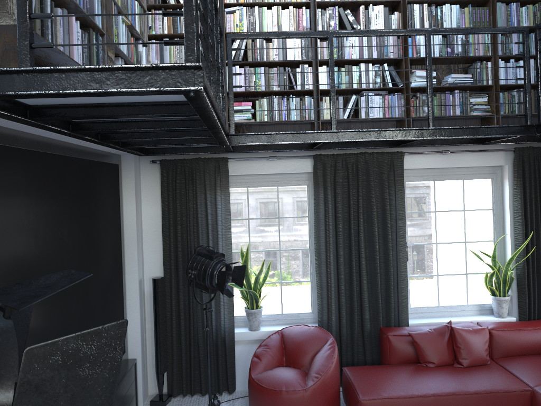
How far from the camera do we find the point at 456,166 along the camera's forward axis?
16.1 feet

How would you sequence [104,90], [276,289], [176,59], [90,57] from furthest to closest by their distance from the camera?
1. [276,289]
2. [176,59]
3. [90,57]
4. [104,90]

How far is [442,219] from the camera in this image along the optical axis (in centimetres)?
505

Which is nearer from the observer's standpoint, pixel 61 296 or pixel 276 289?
pixel 61 296

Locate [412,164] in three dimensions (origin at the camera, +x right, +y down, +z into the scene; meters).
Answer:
(1.48, -0.21, 4.89)

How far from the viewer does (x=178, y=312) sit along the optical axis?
469 cm

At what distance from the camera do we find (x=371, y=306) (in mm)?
4789

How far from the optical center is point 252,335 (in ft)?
15.6

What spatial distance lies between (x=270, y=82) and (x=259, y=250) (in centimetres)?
174

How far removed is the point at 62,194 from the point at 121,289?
1593mm

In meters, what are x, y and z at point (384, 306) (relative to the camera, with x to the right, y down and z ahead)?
(1.17, 1.25, 4.77)

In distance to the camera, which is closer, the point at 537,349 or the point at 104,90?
the point at 104,90

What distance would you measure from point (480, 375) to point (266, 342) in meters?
1.91

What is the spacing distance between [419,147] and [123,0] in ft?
10.5

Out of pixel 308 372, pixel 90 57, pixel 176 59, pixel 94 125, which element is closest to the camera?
pixel 90 57

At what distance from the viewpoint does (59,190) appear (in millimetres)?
2998

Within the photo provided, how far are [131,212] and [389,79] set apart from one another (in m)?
2.84

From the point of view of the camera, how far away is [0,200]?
2.28m

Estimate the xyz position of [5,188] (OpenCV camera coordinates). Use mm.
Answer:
(-1322, 24, 2331)

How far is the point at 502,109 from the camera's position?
4.66 metres

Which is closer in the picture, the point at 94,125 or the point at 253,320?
the point at 94,125

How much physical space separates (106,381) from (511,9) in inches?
206

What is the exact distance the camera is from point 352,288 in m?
4.74
